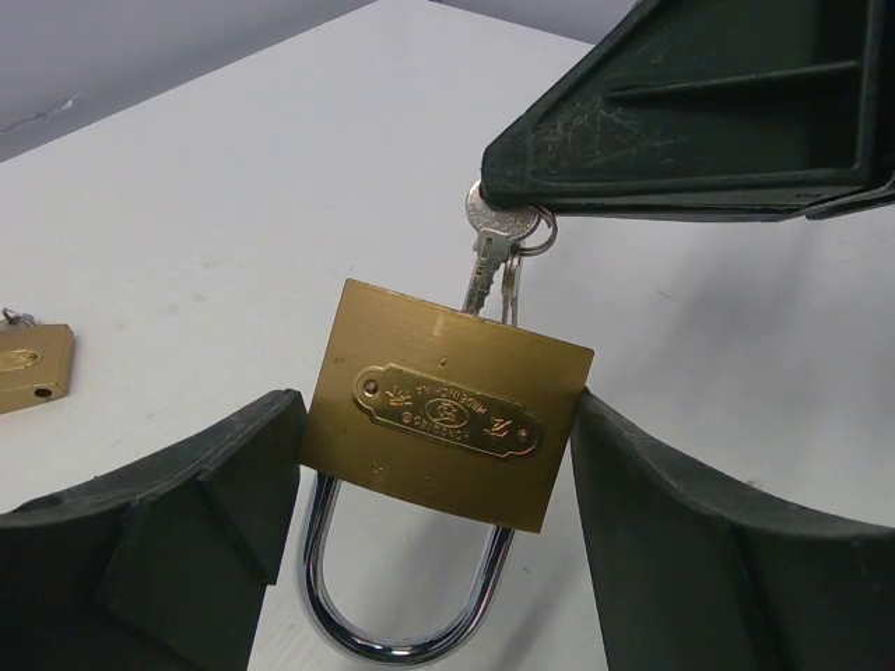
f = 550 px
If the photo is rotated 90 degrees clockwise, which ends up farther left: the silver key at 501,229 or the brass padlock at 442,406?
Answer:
The brass padlock.
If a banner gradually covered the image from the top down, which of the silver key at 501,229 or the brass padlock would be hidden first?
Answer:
The silver key.
